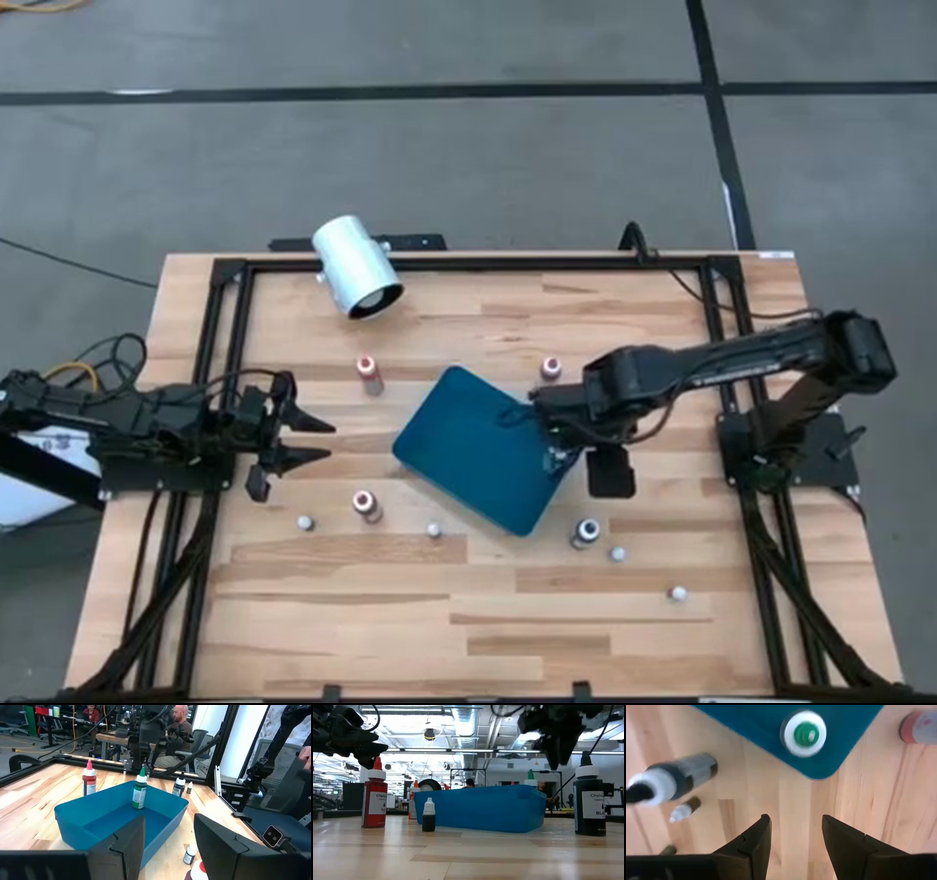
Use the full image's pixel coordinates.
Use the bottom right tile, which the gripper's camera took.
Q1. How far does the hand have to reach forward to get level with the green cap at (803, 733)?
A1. 0.009 m

